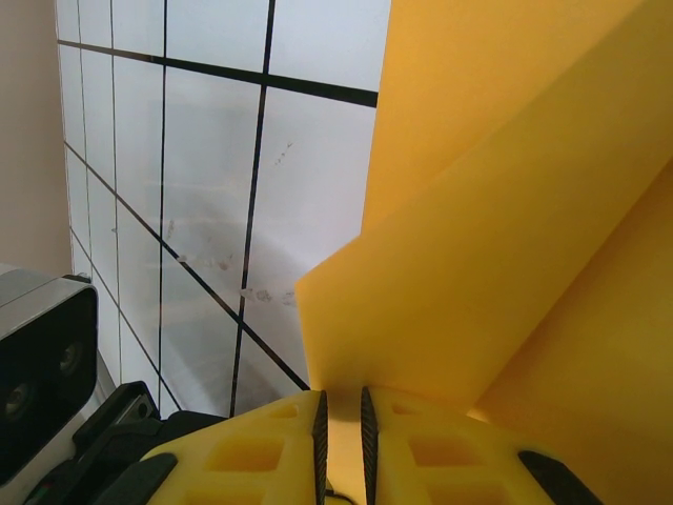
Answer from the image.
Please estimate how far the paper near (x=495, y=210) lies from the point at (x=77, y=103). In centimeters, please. Roughly 43.8 cm in a straight line.
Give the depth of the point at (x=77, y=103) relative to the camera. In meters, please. It's 0.386 m away.
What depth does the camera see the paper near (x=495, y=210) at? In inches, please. That's 2.7 in.
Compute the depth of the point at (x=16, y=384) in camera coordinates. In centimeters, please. I'd say 10.2 cm.
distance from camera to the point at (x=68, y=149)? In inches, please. Depth: 17.6 in.
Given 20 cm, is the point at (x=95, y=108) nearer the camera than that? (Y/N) N
